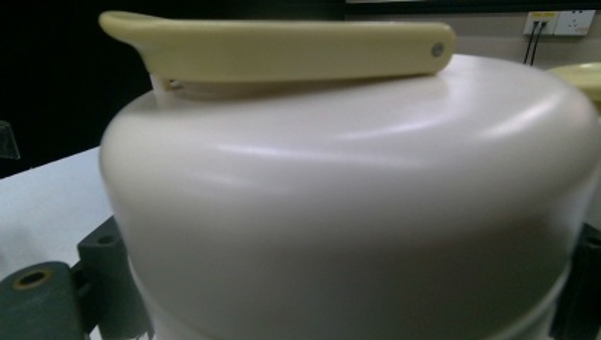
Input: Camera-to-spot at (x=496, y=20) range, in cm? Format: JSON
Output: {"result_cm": 106.5}
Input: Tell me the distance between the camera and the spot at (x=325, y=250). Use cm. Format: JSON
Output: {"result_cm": 4.5}
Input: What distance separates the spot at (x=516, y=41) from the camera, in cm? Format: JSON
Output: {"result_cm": 106.0}
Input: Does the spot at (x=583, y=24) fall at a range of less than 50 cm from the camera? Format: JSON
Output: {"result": false}
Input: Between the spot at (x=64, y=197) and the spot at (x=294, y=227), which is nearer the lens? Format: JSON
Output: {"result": "spot at (x=294, y=227)"}
